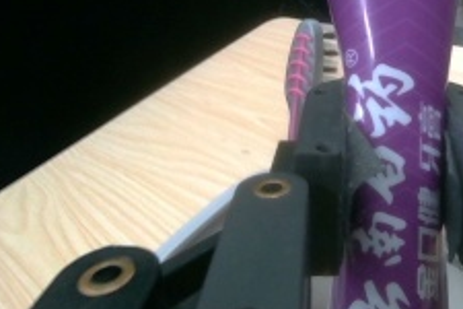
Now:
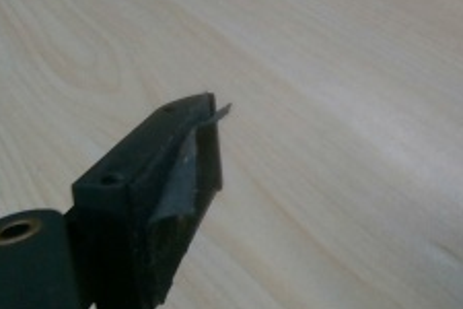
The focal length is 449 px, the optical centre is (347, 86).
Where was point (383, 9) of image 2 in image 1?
out of view
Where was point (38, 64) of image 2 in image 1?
out of view
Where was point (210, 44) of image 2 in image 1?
out of view
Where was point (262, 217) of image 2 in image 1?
out of view
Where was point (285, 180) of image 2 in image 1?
out of view
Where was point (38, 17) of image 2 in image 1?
out of view
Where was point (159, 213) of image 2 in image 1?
on the gripper
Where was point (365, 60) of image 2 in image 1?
out of view
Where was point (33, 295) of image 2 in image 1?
on the gripper
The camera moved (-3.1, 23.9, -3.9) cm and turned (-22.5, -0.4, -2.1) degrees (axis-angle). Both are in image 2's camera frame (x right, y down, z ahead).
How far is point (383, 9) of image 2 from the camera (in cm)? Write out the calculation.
Match in image 1: out of view, so can't triangulate
Estimated depth ≈ 18.9 cm
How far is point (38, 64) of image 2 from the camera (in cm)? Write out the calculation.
Match in image 1: out of view, so can't triangulate
Estimated depth ≈ 21.5 cm
